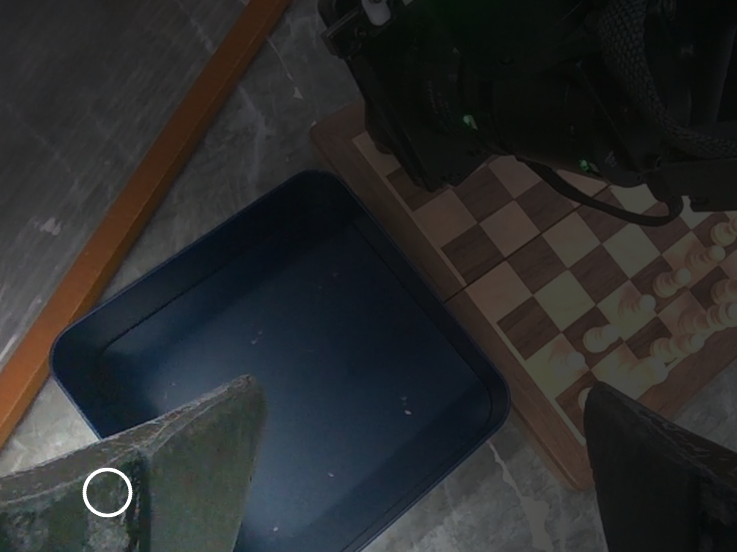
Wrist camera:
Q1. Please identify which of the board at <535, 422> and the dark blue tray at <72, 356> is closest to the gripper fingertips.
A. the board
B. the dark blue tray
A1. A. the board

